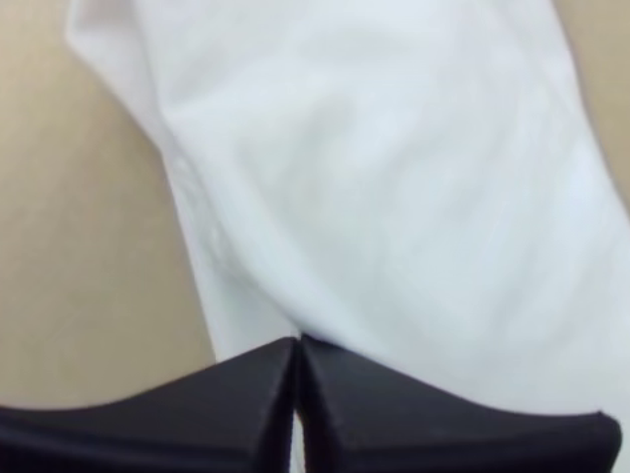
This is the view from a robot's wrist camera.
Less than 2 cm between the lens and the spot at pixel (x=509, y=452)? nope
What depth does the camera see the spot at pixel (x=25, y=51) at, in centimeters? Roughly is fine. approximately 24 cm
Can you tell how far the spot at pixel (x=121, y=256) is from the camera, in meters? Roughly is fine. approximately 0.19 m
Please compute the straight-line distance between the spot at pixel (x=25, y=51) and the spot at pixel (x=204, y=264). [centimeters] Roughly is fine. approximately 21 cm
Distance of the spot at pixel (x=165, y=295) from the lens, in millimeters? approximately 178 mm
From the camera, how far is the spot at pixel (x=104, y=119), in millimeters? approximately 211 mm
